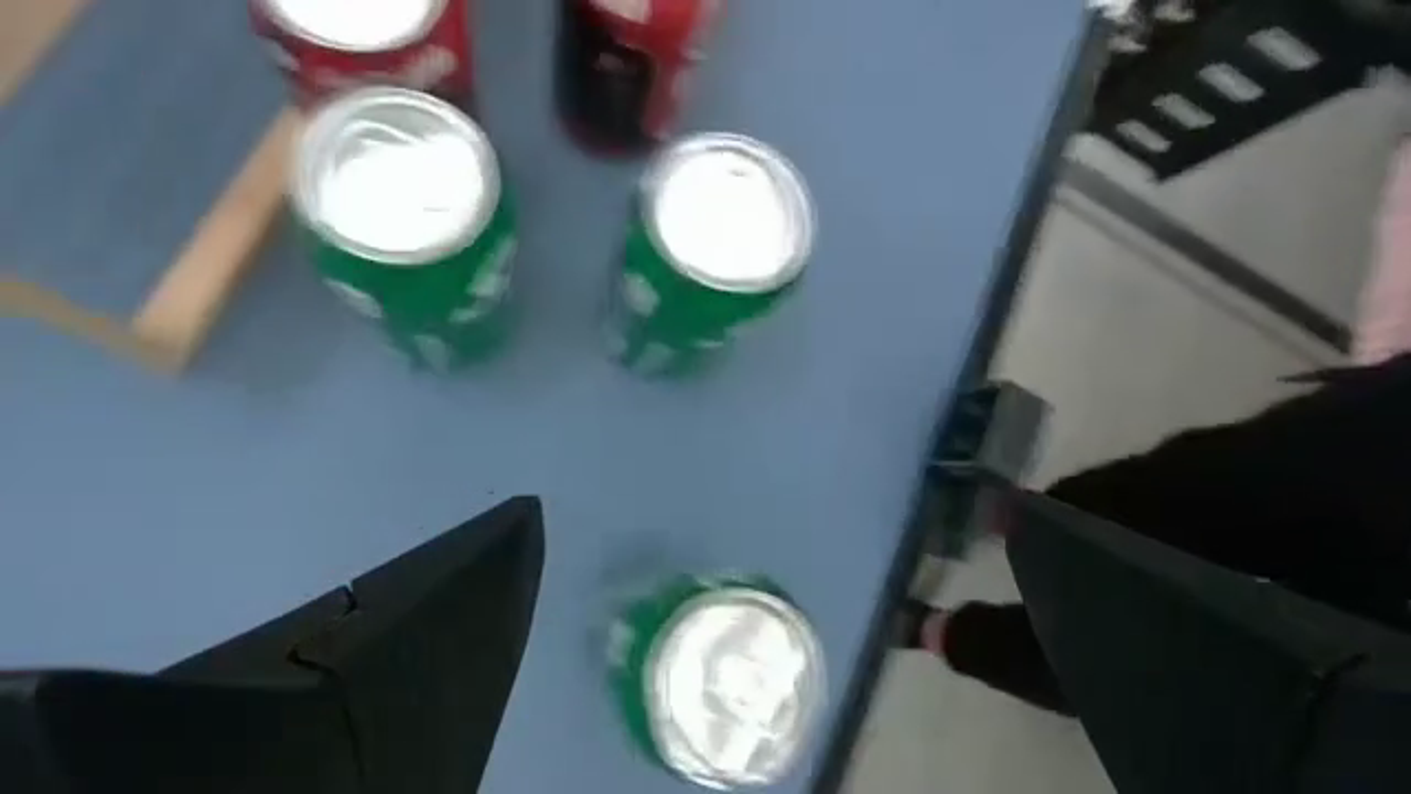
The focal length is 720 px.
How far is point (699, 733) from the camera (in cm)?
22.2
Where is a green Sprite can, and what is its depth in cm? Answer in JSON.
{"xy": [400, 190], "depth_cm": 22.1}
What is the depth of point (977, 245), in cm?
40.7
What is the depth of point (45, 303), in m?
0.285
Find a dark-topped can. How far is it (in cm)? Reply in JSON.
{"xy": [629, 40], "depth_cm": 25.8}
